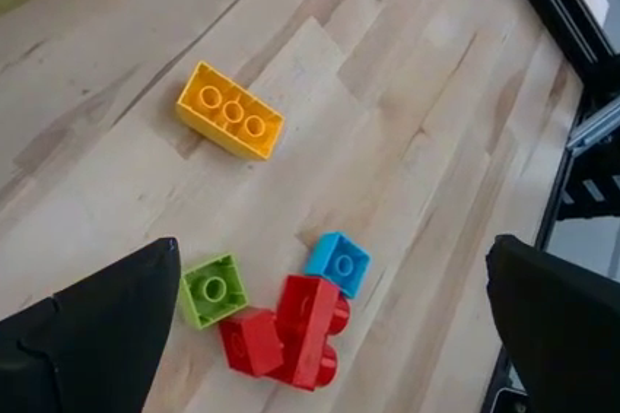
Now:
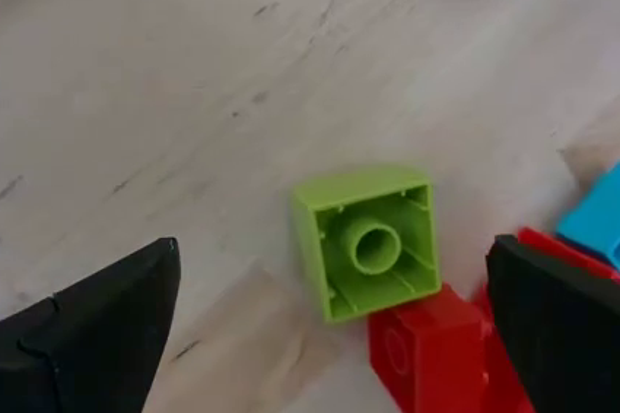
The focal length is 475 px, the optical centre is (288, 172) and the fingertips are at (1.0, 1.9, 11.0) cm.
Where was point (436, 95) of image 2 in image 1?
[229, 219]
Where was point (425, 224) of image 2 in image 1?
[234, 273]
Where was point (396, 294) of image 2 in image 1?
[228, 310]
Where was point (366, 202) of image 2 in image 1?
[205, 267]
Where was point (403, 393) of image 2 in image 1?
[245, 362]
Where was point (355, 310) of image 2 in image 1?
[211, 320]
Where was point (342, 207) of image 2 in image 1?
[195, 271]
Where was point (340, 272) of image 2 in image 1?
[201, 304]
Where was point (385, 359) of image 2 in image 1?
[234, 353]
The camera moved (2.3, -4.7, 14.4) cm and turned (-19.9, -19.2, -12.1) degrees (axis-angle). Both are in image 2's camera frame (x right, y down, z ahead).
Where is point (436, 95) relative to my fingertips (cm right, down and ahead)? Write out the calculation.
Match in image 1: (229, 219)
Lens distortion: small
Without the rotation = (229, 219) rotated by (19.9, 19.2, 12.1) degrees = (400, 54)
Disparity in y = 54 - 95 = -41 px
Pixels from centre = 54 - 172 = -118 px
Depth = (focal length · move down - pixels from centre · move ahead) / disparity = (475 · (-4.7) - (-118) · 14.4) / (-41) = (-2232.5 - (-1699.2)) / (-41) = -533.3 / (-41) = 13.0 cm
Right of the camera = (x - centre x) · depth / focal length = (436 - 288) · 13.0 / 475 = 4.1 cm
Down from the camera = (y - centre y) · depth / focal length = (95 - 172) · 13.0 / 475 = -2.1 cm
Offset = (right, down, depth) - fingertips = (4.1, -2.1, 13.0) - (1.0, 1.9, 11.0) = (3.1, -4.0, 2.0) cm
Between the fingers? no
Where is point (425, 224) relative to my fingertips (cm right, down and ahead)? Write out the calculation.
Match in image 1: (234, 273)
Lens distortion: small
Without the rotation = (234, 273) rotated by (19.9, 19.2, 12.1) degrees = (393, 110)
Disparity in y = 110 - 224 = -114 px
Pixels from centre = 110 - 172 = -62 px
Depth = (focal length · move down - pixels from centre · move ahead) / disparity = (475 · (-4.7) - (-62) · 14.4) / (-114) = (-2232.5 - (-892.8)) / (-114) = -1339.7 / (-114) = 11.8 cm
Right of the camera = (x - centre x) · depth / focal length = (425 - 288) · 11.8 / 475 = 3.4 cm
Down from the camera = (y - centre y) · depth / focal length = (224 - 172) · 11.8 / 475 = 1.3 cm
Offset = (right, down, depth) - fingertips = (3.4, 1.3, 11.8) - (1.0, 1.9, 11.0) = (2.4, -0.6, 0.8) cm
Between the fingers? maybe
